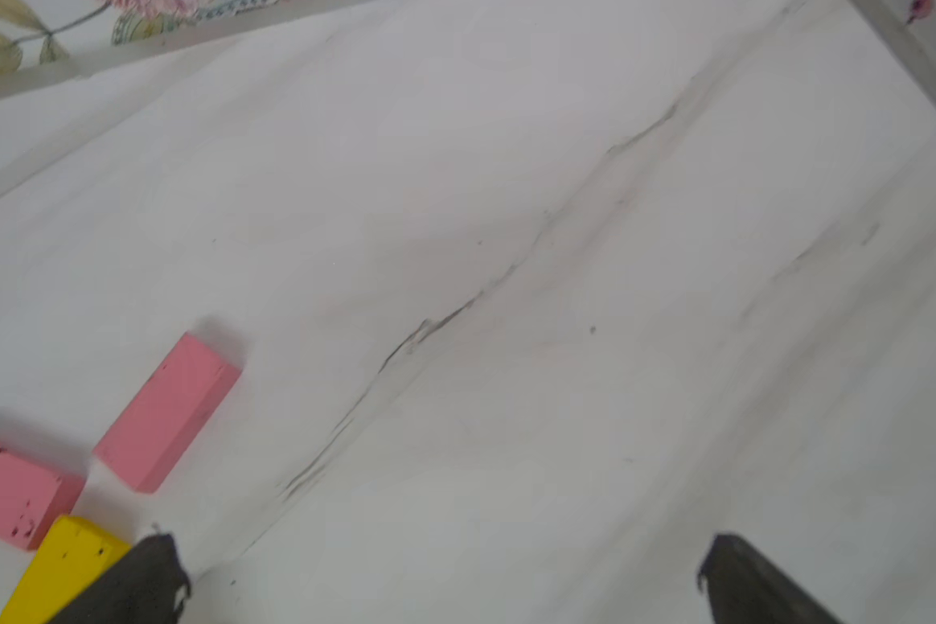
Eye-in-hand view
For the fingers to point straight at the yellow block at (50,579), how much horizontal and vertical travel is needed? The move is 0.155 meters to the left and 0.114 meters down.
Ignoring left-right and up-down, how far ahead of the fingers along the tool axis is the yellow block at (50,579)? Estimated 0.077 meters.
